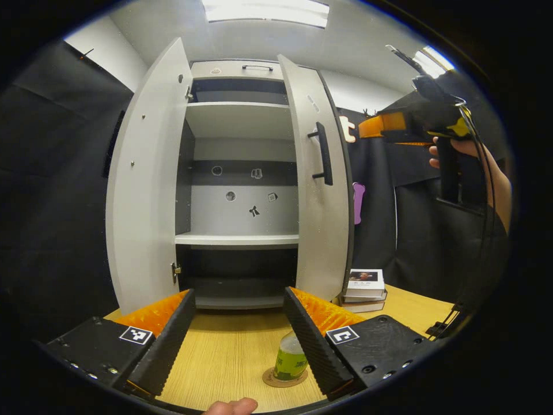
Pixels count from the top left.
The picture puts the surface at (91, 231) at a depth of 58.8 centimetres.
The depth of the surface at (256, 115) is 54.5 centimetres.
Weighing the surface at (246, 181) against the surface at (280, 328) for camera distance, the nearer is the surface at (280, 328).
The surface at (208, 315) has a depth from the camera of 52.1 centimetres.
The surface at (250, 139) lies at roughly 71.9 centimetres from the camera.
The distance from the camera to the surface at (238, 150) is 70.8 centimetres.
